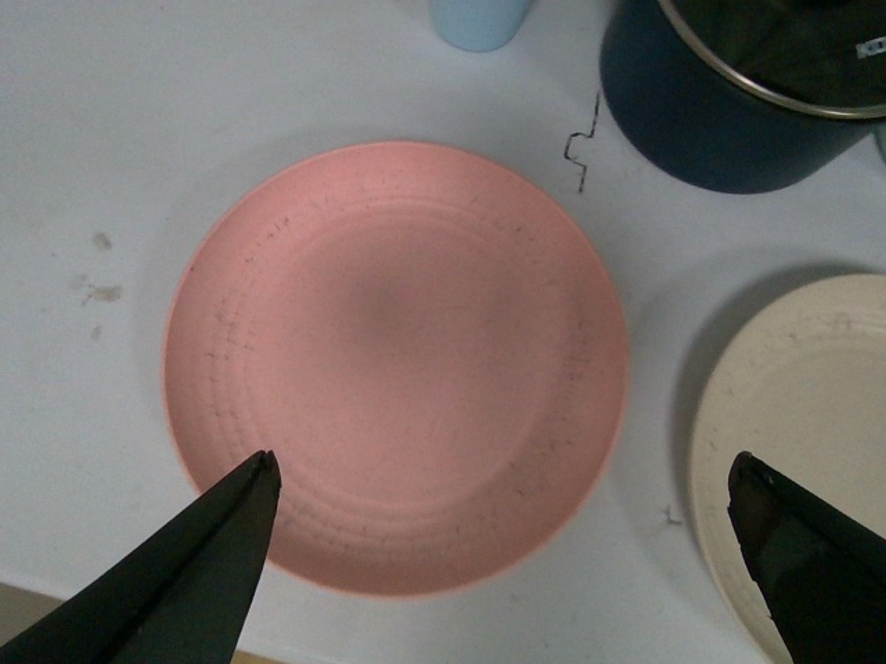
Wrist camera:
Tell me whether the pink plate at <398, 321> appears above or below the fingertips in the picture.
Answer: above
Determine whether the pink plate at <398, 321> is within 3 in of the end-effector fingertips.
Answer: no
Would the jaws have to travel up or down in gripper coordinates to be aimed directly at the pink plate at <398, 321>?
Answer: down
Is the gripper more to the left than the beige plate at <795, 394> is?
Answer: yes
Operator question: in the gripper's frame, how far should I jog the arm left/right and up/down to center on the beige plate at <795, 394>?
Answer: 182 mm to the right / 104 mm down
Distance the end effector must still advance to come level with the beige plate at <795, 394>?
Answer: about 164 mm
